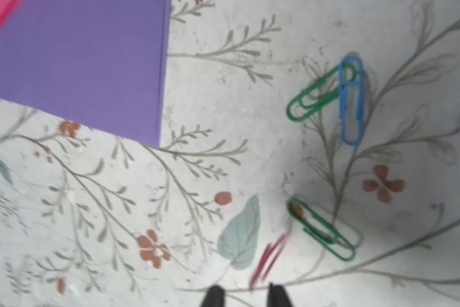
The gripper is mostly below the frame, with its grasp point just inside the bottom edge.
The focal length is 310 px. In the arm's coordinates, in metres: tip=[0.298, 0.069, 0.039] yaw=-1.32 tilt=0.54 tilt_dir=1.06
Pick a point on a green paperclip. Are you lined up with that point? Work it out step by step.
Green paperclip: at (330, 240)
Going straight down, the gripper lands at: (282, 255)
Gap right in the picture ≈ 0.018 m
Gap up in the picture ≈ 0.010 m
Picture right, in the arm's axes = (cos(yaw), sin(yaw)) = (cos(-1.32), sin(-1.32)) = (0.248, -0.969)
Picture up, in the arm's axes = (-sin(yaw), cos(yaw)) = (0.969, 0.248)
Move = gap right · picture right + gap up · picture up = 0.018 · (0.248, -0.969) + 0.010 · (0.969, 0.248) = (0.014, -0.015) m
Goal = tip + move = (0.298, 0.069) + (0.014, -0.015) = (0.312, 0.054) m
Length of the move = √(0.014² + (-0.015)²) = 0.021 m
Lined up (within 0.02 m)? 0.021 ≥ 0.02, so no
